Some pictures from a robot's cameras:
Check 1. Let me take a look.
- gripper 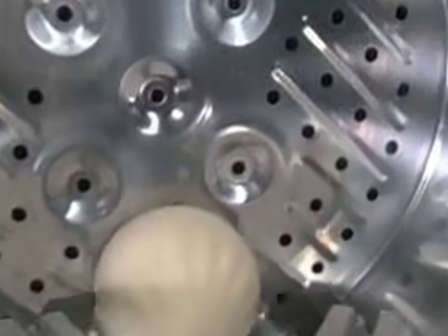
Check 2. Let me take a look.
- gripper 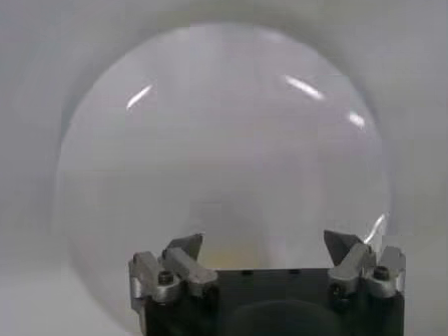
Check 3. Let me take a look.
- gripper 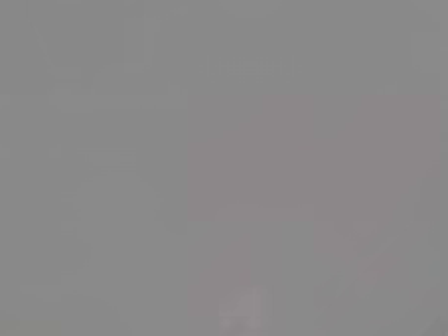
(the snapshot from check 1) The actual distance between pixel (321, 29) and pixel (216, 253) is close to 11.1 cm.
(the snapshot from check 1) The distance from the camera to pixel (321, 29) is 24.3 cm.
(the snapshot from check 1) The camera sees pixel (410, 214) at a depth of 26.5 cm.
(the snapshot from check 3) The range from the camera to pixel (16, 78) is 56.8 cm.
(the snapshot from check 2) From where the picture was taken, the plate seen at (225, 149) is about 34.0 cm away.
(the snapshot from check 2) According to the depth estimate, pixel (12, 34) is 36.1 cm from the camera.
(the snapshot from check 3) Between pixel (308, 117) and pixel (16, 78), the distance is 24.5 cm.
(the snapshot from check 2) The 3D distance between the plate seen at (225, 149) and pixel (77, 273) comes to 17.6 cm.
